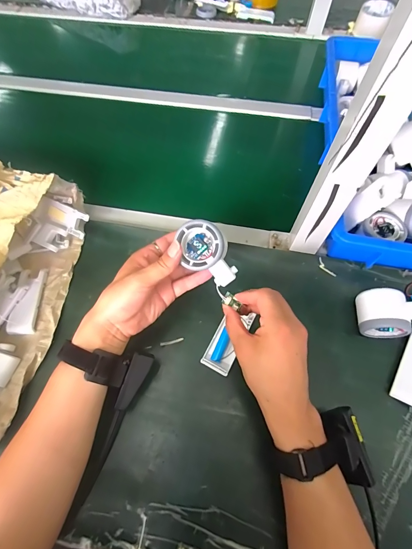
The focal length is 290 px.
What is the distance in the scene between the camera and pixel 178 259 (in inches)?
12.66

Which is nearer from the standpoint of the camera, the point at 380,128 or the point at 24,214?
the point at 380,128

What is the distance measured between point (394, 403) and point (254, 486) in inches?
8.05

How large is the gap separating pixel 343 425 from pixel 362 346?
13.8 centimetres

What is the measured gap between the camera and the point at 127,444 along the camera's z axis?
1.185 ft

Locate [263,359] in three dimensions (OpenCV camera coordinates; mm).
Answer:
(59, 88, 306)

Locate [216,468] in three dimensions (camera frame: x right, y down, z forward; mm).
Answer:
(12, 227, 350)

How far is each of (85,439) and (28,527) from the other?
0.083m

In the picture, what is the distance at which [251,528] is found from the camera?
32.6 centimetres

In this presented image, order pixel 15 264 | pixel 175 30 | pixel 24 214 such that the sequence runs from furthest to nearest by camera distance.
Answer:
pixel 175 30 > pixel 15 264 > pixel 24 214

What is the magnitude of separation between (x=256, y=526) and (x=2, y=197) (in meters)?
0.494

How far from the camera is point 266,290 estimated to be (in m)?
0.328

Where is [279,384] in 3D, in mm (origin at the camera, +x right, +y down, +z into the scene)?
(73, 111, 301)

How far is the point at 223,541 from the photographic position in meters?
0.316

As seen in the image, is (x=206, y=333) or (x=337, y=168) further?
(x=206, y=333)

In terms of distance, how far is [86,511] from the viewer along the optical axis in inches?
12.97

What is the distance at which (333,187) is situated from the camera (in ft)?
1.113

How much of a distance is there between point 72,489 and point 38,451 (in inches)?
2.35

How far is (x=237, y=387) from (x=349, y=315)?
19.6cm

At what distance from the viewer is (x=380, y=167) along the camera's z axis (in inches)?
19.20

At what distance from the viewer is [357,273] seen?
458 millimetres

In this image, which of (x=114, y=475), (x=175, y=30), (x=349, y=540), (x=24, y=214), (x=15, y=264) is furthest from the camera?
(x=175, y=30)
